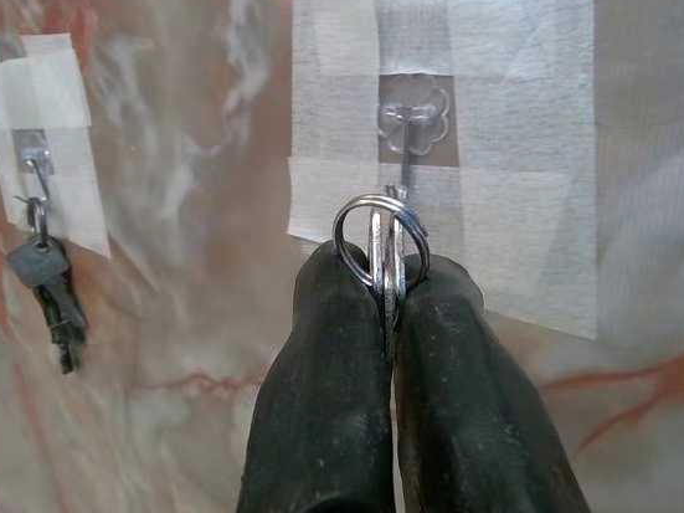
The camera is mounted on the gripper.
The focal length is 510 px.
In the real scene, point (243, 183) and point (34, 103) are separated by 14.6 centimetres, point to point.
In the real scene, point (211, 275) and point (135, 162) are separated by 6.2 centimetres, point to point.
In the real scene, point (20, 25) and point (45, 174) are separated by 7.4 centimetres, point to point.
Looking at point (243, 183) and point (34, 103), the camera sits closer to point (243, 183).
